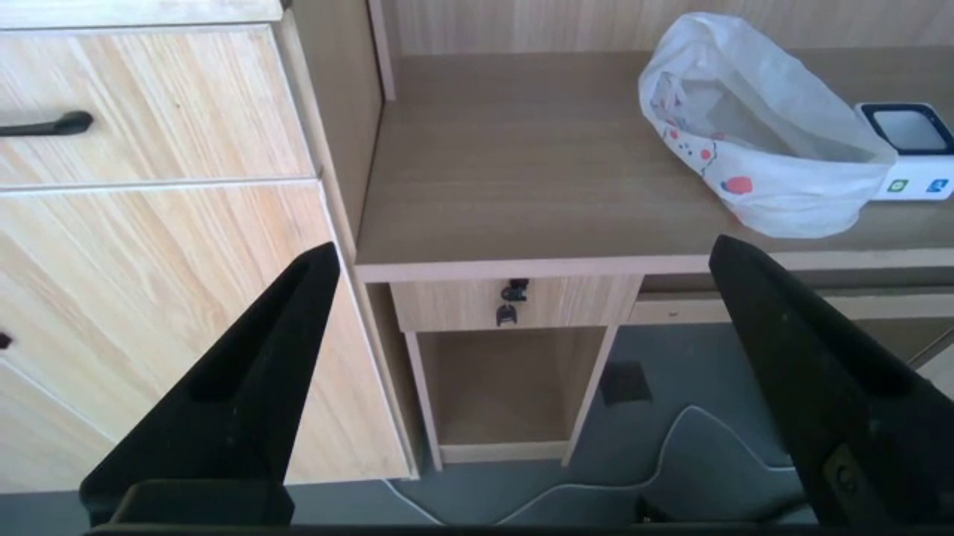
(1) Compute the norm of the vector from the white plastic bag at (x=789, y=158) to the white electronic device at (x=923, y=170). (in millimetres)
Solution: Around 198mm.
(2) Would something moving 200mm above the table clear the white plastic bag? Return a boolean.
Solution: True
